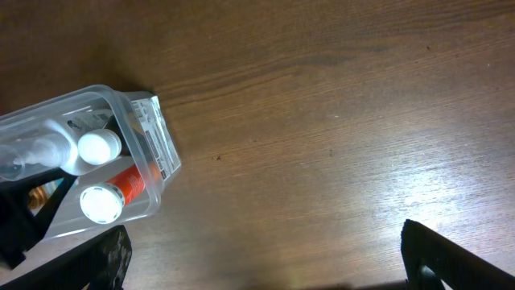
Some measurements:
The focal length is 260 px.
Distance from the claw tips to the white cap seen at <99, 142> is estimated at 18.8 centimetres.
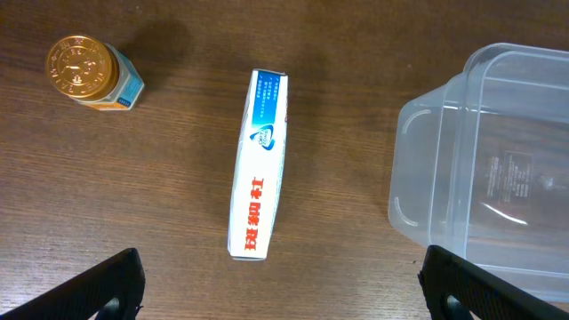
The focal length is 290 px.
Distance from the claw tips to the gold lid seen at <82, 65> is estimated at 17.1 centimetres.
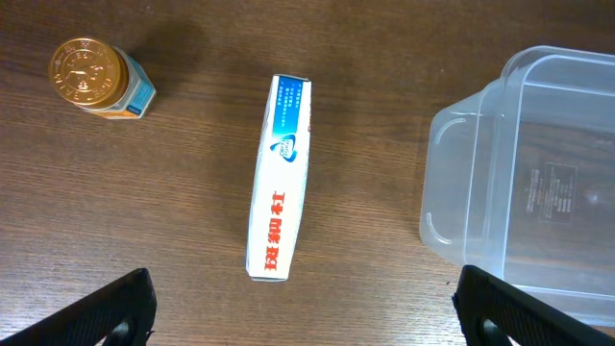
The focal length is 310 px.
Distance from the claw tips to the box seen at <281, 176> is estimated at 9.8 centimetres.
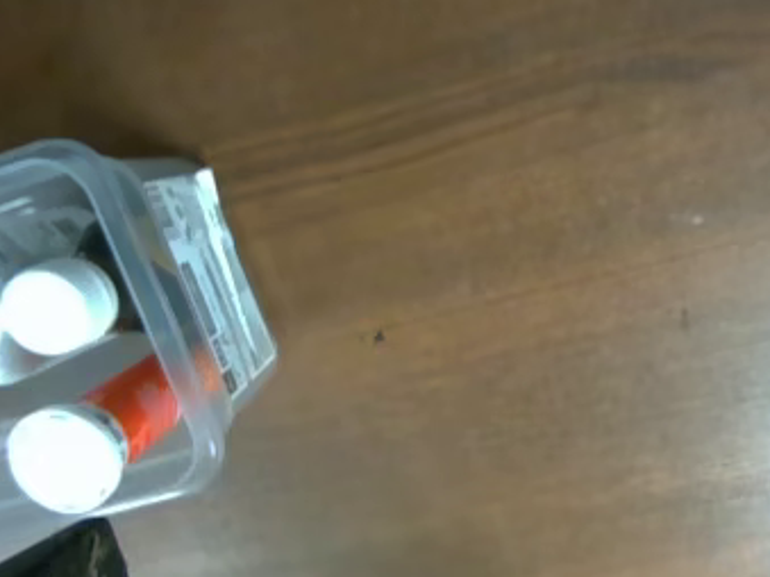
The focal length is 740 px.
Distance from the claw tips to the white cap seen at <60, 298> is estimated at 19.6 centimetres.
